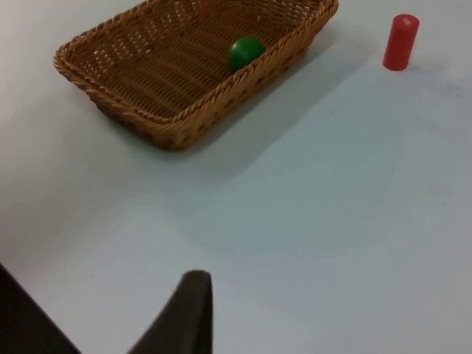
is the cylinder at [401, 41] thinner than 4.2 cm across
yes
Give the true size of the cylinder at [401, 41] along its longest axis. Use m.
0.07 m
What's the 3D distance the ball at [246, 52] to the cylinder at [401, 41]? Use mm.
177 mm
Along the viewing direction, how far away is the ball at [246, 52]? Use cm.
56 cm
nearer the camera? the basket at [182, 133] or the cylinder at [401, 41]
the basket
